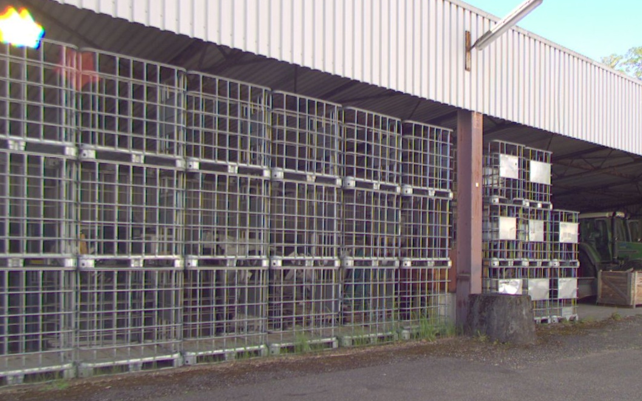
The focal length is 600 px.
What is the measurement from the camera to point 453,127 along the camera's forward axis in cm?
1035

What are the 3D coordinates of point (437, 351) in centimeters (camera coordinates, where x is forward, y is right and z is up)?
(849, 169, -210)

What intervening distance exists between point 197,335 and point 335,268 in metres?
2.21

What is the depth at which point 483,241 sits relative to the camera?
1074 cm

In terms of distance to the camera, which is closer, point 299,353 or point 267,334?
point 299,353

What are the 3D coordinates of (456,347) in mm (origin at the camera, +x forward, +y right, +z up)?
(8839, 2051, -2132)

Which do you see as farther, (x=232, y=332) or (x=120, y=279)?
(x=232, y=332)

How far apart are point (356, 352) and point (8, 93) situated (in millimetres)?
5242

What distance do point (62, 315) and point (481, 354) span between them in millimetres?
5455

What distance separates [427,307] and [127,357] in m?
5.70

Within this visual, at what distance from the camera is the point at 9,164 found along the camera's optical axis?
6080 millimetres

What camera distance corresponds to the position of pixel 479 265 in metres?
10.7

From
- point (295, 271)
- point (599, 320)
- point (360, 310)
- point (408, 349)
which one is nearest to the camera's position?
point (408, 349)

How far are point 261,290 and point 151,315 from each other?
185 cm

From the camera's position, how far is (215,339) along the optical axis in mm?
8283

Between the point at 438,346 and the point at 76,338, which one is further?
the point at 438,346

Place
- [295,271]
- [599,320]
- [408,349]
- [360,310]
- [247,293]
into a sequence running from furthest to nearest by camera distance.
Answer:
[599,320] > [360,310] > [295,271] > [408,349] > [247,293]

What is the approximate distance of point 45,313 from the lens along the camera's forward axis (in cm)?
761

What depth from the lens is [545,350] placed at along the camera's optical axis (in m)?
8.71

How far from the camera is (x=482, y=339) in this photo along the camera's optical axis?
9.61 meters

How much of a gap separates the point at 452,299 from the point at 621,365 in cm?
368

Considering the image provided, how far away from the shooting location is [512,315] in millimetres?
9604

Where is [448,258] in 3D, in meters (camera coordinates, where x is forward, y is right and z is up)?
(10.14, 2.19, -0.95)
